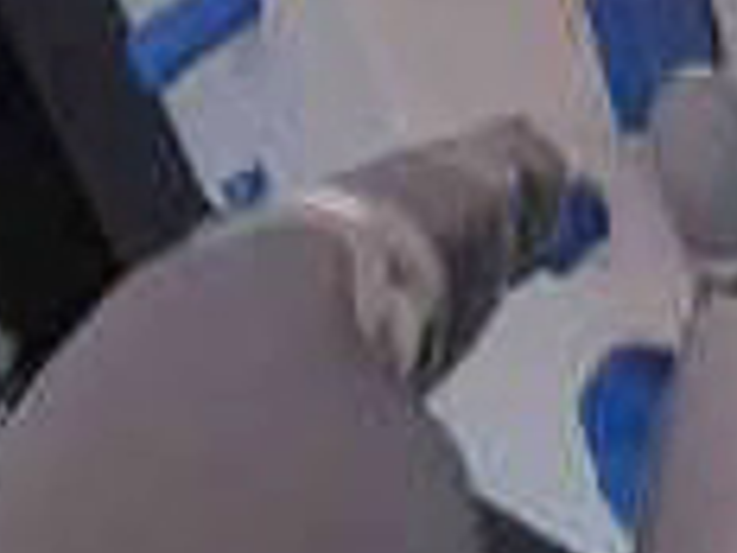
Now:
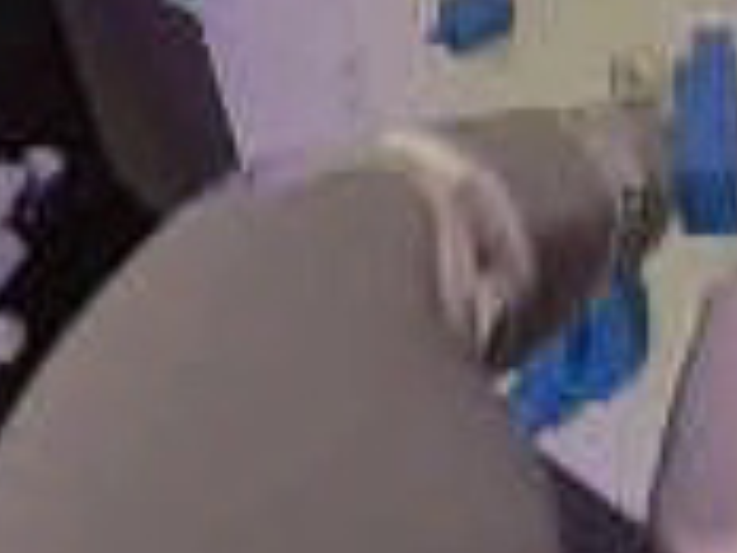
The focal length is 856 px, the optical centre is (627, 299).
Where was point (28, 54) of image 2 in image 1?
[65, 244]
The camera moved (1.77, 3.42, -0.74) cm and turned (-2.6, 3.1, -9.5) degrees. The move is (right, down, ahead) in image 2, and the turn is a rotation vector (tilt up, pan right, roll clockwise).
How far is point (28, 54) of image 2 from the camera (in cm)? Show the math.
Match in image 1: (65, 244)
Lens distortion: too large to triangulate
Depth by eye ≈ 103.2 cm
